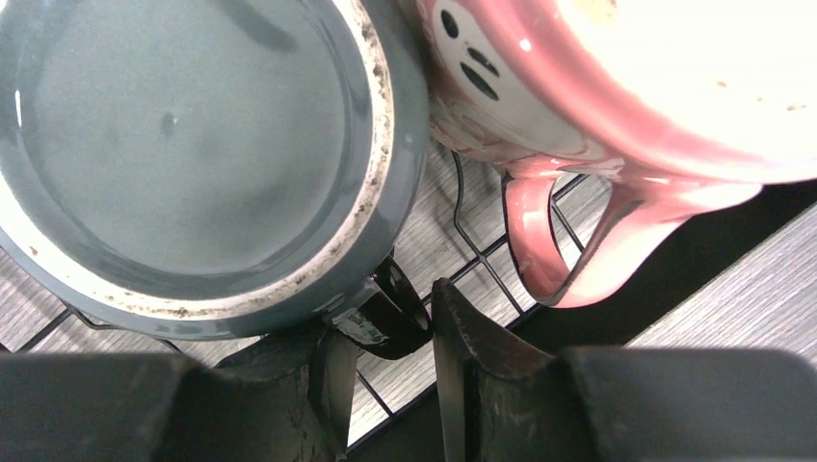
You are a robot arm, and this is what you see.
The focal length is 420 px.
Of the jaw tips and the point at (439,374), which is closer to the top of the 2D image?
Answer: the jaw tips
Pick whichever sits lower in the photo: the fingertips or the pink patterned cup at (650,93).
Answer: the fingertips
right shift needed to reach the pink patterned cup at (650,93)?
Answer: yes
